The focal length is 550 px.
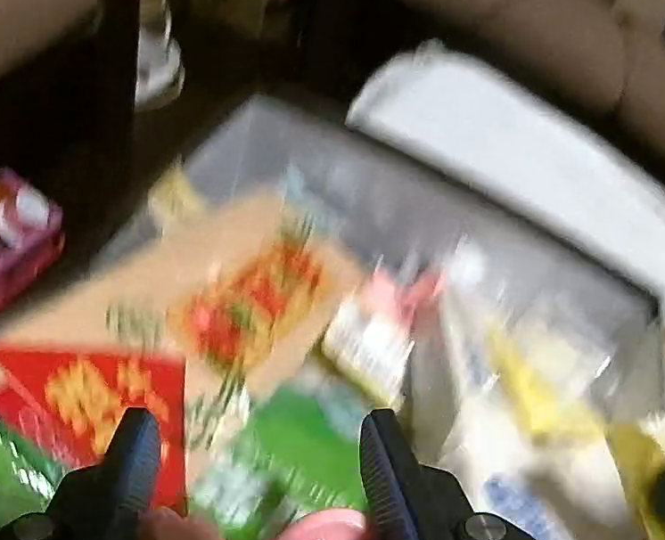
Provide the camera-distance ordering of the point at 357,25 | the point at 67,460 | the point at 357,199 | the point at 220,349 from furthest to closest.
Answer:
the point at 357,25 > the point at 357,199 > the point at 220,349 > the point at 67,460

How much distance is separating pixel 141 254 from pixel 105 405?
0.270 ft

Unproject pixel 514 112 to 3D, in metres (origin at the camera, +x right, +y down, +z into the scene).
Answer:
(0.215, -0.181, 0.600)

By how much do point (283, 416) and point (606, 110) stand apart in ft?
3.455

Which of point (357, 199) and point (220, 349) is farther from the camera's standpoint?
point (357, 199)

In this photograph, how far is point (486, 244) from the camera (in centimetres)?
31.9

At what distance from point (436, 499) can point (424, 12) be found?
1120mm

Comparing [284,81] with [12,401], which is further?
[284,81]

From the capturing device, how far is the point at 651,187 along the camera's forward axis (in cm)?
60.4

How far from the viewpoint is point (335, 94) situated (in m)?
1.306

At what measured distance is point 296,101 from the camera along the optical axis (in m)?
0.319

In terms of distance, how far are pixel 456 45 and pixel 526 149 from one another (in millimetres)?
588

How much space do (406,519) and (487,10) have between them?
1.088m

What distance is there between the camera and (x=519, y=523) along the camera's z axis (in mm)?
144

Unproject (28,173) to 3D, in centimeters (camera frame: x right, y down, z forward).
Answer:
(-48.3, -16.1, 77.9)

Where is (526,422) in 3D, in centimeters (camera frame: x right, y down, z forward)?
(8.6, 6.5, 22.4)

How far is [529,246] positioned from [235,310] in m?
0.183

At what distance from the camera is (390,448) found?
0.339ft

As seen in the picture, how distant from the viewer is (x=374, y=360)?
244 millimetres

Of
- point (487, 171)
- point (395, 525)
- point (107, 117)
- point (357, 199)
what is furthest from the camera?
point (107, 117)

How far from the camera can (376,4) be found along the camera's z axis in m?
1.095

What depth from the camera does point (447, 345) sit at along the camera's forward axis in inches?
8.85

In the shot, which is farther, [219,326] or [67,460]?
[219,326]
